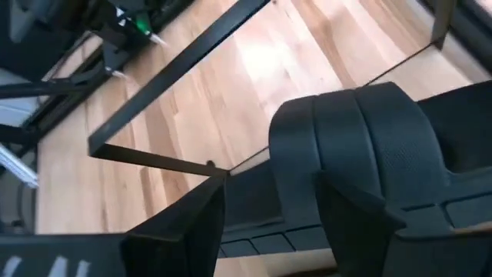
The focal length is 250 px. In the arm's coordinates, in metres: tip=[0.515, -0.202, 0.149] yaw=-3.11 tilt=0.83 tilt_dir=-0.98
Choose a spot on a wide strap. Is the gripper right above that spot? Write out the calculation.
Wide strap: at (308, 191)
Going straight down, the gripper lands at: (280, 182)
Error right in the image ≈ 0.012 m
Error up in the image ≈ -0.004 m
Image right, in the arm's axes = (cos(yaw), sin(yaw)) = (cos(-3.11), sin(-3.11)) = (-1.000, -0.032)
Image up, in the arm's axes = (-sin(yaw), cos(yaw)) = (0.032, -1.000)
Move = error right × image right + error up × image up = 0.012 × (-1.000, -0.032) + (-0.004) × (0.032, -1.000) = (-0.012, 0.004) m
Target = tip + move = (0.515, -0.202) + (-0.012, 0.004) = (0.503, -0.198) m
Distance to move = √((-0.012)² + 0.004²) = 0.013 m
Lined up (within 0.02 m)? 0.013 < 0.02, so yes
